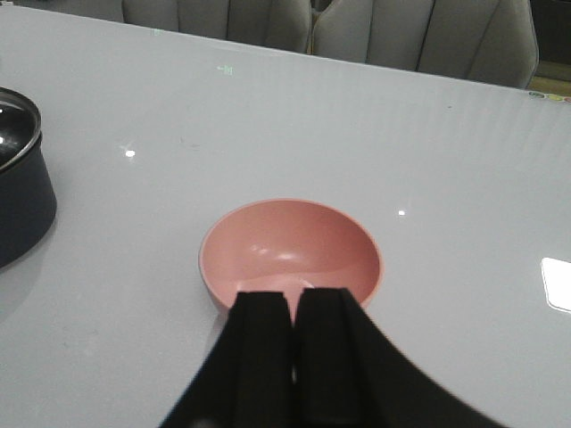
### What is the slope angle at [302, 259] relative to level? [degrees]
35

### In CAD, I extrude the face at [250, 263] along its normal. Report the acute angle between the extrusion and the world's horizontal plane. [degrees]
46

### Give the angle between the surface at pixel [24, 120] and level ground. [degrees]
68

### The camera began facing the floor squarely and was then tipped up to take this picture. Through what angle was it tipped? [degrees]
51

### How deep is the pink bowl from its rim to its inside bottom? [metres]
0.05

